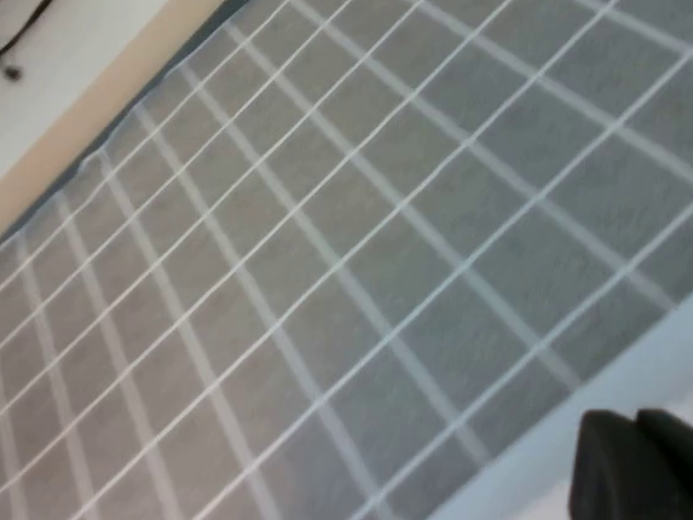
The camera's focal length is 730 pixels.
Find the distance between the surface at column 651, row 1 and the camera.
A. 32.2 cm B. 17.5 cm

A. 32.2 cm

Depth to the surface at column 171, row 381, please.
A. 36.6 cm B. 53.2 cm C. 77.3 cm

A. 36.6 cm

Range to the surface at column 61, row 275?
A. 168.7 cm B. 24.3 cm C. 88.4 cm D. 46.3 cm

D. 46.3 cm

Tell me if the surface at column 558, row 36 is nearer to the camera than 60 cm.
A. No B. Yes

B. Yes

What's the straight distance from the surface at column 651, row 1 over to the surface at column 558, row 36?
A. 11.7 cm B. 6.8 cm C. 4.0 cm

C. 4.0 cm

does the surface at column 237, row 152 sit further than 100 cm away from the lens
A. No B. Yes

A. No

